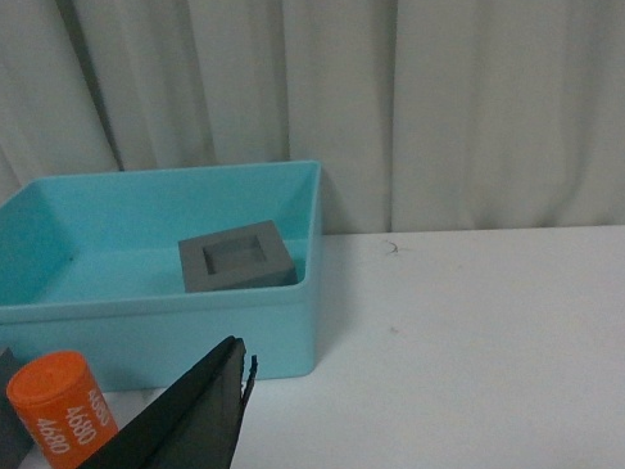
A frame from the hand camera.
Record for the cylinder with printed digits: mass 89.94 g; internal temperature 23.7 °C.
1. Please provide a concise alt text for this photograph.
An open bin containing a recessed block stands on a table, with a printed cylinder in front of it.
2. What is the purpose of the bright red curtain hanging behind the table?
The curtain is pale, not red.
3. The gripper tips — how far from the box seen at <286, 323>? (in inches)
12.4 inches
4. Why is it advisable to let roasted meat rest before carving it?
Resting allows the juices to redistribute, so that less liquid is lost when the meat is cut.
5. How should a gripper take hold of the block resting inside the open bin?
It should approach from above and grasp two opposite sides of the block, keeping clear of the bin walls.
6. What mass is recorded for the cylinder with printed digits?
89.94 g
